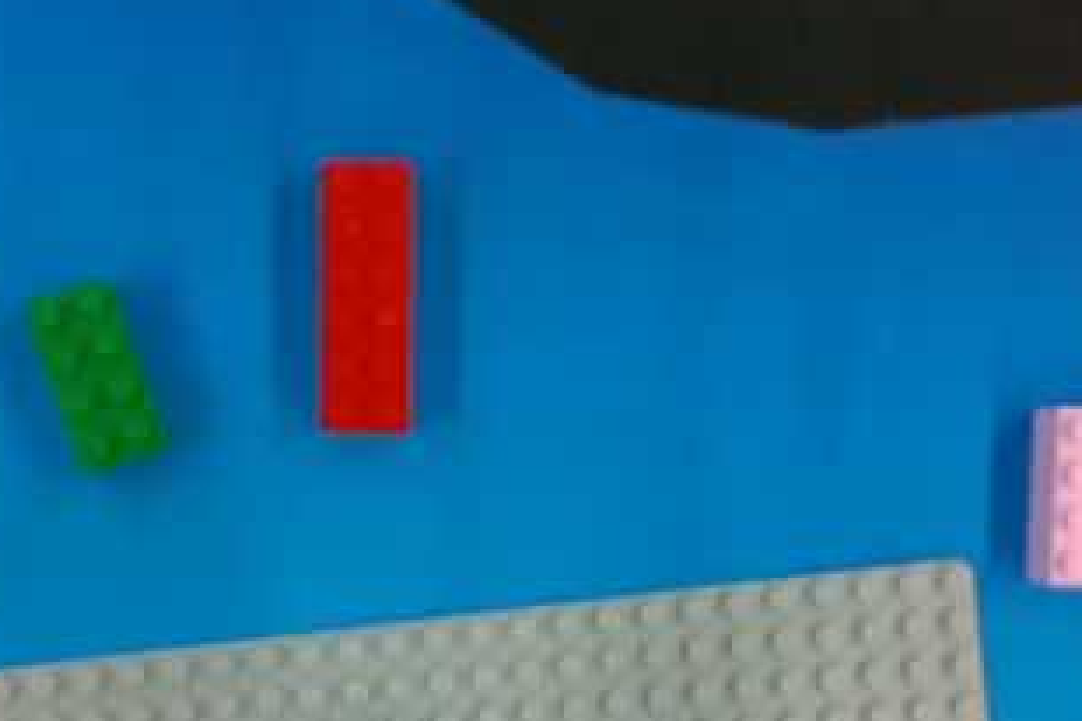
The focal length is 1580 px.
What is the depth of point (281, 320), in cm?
28.8
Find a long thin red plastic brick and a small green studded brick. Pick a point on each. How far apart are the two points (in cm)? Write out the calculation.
Long thin red plastic brick: pixel (362, 183), depth ≈ 28.0 cm
Small green studded brick: pixel (82, 337), depth ≈ 27.8 cm
Difference in the image plane ≈ 5.6 cm
Depth difference = 28.0 - 27.8 = 0.2 cm
Distance = √(difference in the image plane² + depth difference²) = √(5.6² + 0.2²) = 5.6 cm
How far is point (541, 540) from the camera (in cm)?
29.2
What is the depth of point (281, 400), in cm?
28.8
